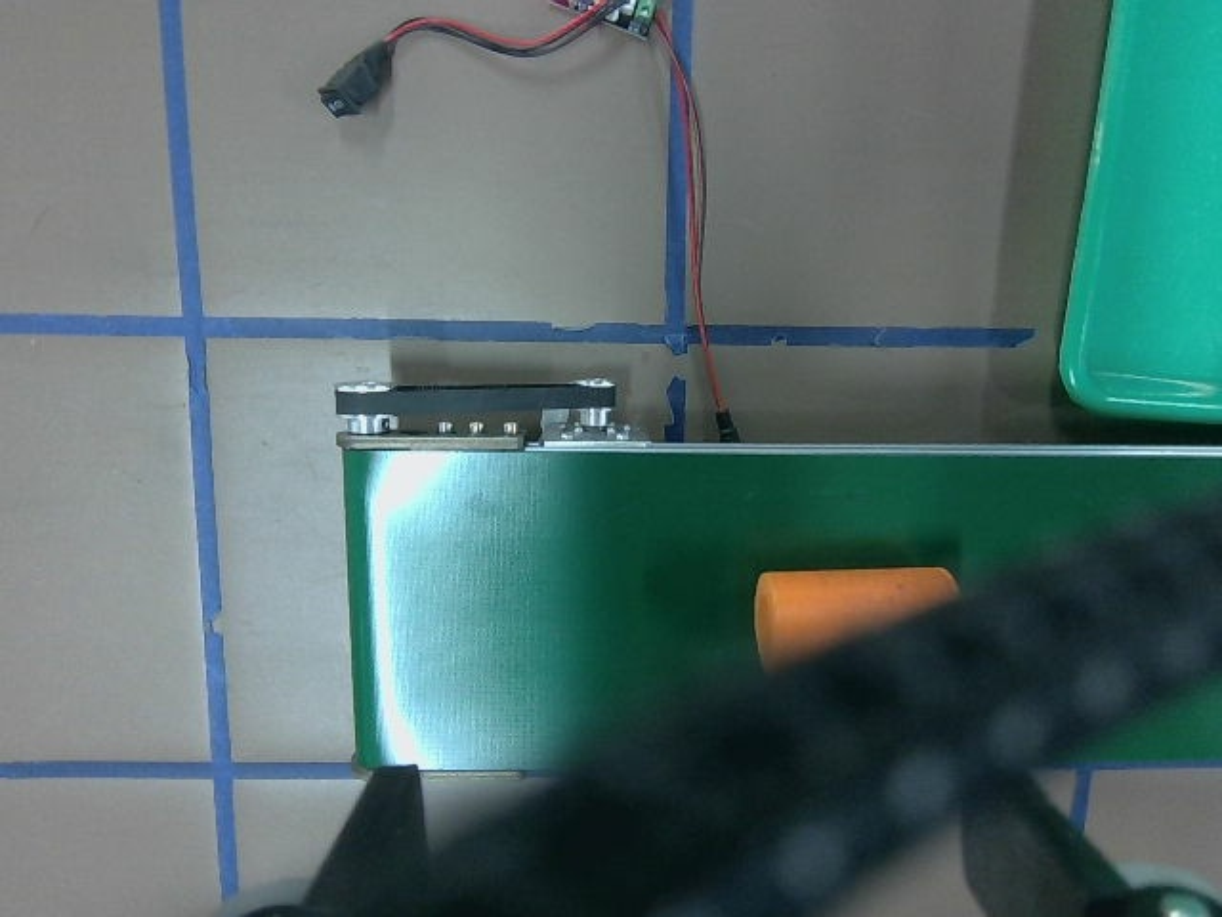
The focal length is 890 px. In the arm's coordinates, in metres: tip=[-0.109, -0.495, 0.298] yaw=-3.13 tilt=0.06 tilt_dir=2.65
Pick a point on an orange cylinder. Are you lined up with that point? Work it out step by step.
Orange cylinder: pixel (808, 610)
Spot straight below the gripper: (684, 779)
Error right in the image ~ 0.078 m
Error up in the image ~ -0.037 m, ignoring height (the point only appears above the landing spot because of the viewpoint)
Image right, in the arm's axes = (cos(yaw), sin(yaw)) = (cos(-3.13), sin(-3.13)) = (-1.000, -0.012)
Image up, in the arm's axes = (-sin(yaw), cos(yaw)) = (0.012, -1.000)
Move = error right * image right + error up * image up = 0.078 * (-1.000, -0.012) + (-0.037) * (0.012, -1.000) = (-0.078, 0.036) m
Target = tip + move = (-0.109, -0.495) + (-0.078, 0.036) = (-0.187, -0.459) m
Distance to move = sqrt((-0.078)**2 + 0.036**2) = 0.086 m
Lined up (within 0.02 m)? 0.086 >= 0.02, so no
